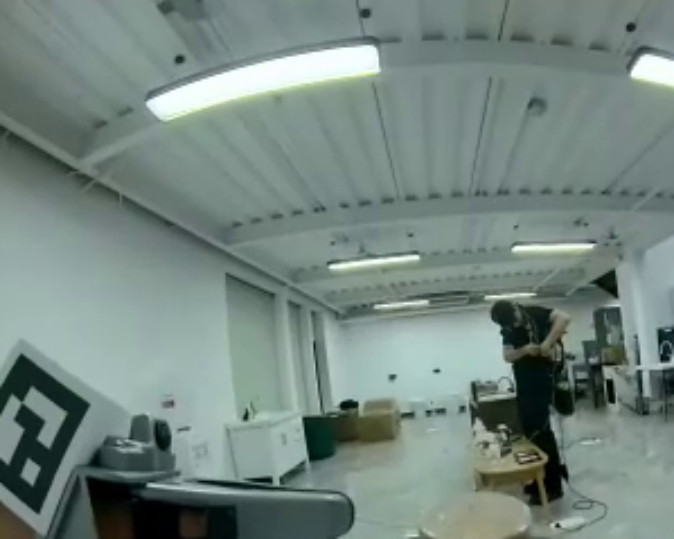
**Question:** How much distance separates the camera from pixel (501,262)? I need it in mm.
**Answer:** approx. 4557 mm

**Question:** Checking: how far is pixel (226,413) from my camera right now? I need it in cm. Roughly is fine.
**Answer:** approx. 357 cm

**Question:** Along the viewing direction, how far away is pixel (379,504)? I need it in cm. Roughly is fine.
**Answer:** approx. 243 cm

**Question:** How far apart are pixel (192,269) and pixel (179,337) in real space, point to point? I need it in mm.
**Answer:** approx. 707 mm

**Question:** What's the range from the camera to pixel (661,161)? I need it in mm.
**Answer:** approx. 2251 mm

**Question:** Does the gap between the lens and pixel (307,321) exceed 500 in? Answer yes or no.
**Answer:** no

